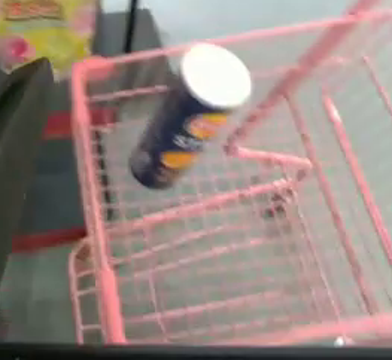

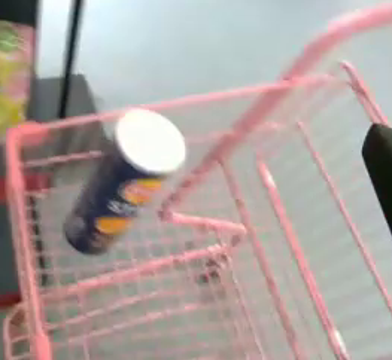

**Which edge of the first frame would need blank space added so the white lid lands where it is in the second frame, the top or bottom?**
top

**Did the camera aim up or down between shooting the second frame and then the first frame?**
down

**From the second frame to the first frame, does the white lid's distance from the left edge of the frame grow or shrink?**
grow

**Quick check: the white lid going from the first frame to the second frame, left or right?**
left

